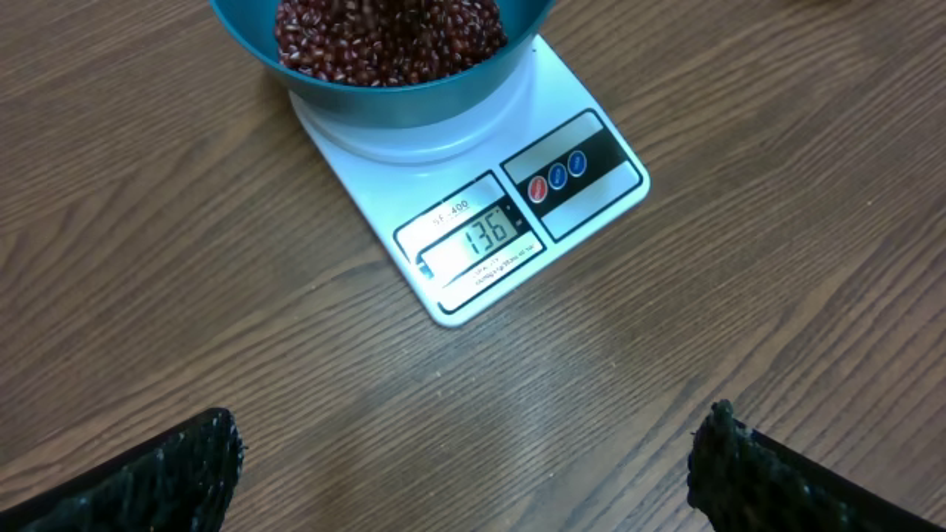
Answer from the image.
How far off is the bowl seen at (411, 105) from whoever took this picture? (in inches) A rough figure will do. 8 in
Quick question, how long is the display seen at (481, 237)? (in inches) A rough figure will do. 2 in
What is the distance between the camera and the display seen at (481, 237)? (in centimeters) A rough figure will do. 27 cm
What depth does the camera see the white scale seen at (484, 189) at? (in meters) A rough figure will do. 0.27 m
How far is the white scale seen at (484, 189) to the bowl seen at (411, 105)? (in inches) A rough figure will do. 3 in
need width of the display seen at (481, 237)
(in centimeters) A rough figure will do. 2 cm
